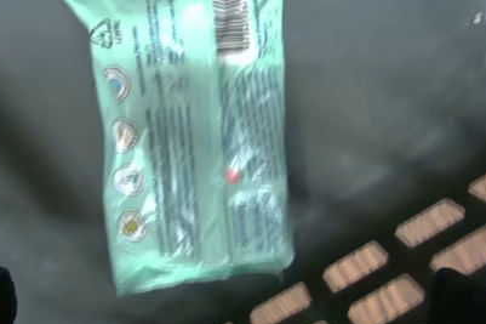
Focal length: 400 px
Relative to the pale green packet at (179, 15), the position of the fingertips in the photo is lower.
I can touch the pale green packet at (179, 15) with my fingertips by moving 0.5 inches left, 2.1 inches up and 3.0 inches forward.
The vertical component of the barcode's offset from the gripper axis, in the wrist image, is 2.3 inches up.
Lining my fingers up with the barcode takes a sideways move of 0.3 inches right.
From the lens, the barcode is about 5.6 inches away.
